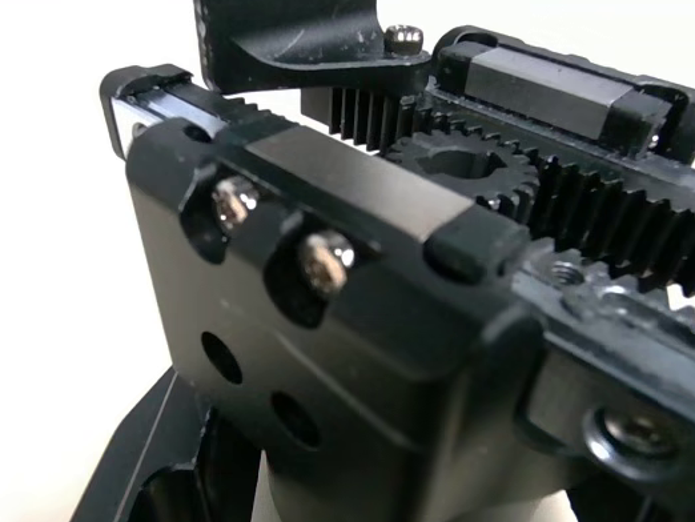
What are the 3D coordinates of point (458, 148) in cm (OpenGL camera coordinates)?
(1.4, 1.4, -6.7)

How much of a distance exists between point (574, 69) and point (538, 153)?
16 mm

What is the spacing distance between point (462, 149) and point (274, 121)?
2.4 cm

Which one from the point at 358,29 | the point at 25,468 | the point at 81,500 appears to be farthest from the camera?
the point at 25,468

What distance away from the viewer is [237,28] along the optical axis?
0.07 meters

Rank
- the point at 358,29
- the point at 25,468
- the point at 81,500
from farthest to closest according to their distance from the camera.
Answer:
the point at 25,468, the point at 358,29, the point at 81,500

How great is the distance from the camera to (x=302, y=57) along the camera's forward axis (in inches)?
2.98

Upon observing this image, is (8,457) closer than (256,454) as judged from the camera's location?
No

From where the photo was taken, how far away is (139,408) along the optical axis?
0.213 ft

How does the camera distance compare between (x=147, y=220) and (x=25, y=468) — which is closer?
(x=147, y=220)

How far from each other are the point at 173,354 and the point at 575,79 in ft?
0.21

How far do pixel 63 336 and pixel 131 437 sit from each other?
0.08 meters

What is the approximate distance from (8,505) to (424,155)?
99mm

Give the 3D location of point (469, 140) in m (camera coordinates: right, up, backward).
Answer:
(0.016, 0.016, -0.069)

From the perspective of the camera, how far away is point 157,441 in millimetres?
61

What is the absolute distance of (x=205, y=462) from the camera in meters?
0.06

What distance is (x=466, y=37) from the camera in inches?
3.17

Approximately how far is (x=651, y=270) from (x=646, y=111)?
2.1 centimetres

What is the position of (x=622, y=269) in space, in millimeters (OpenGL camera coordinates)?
(34, -1, -64)

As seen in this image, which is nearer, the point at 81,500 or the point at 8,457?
the point at 81,500

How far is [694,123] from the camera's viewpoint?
7.0 cm

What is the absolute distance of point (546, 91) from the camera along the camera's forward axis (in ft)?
0.23

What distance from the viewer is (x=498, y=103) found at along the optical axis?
0.244 feet
